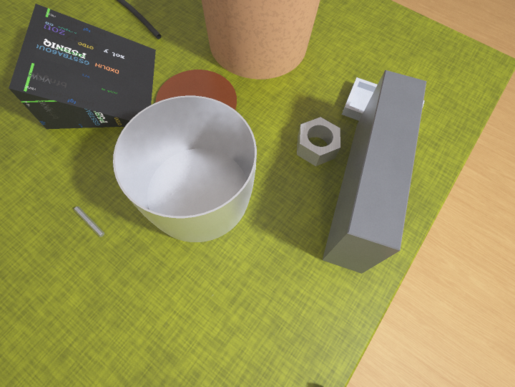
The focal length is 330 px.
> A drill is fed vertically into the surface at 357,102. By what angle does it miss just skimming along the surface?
90 deg.
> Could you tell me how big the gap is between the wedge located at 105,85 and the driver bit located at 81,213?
9cm.
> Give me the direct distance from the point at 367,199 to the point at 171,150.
18cm.
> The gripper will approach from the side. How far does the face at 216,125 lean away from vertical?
3 deg.
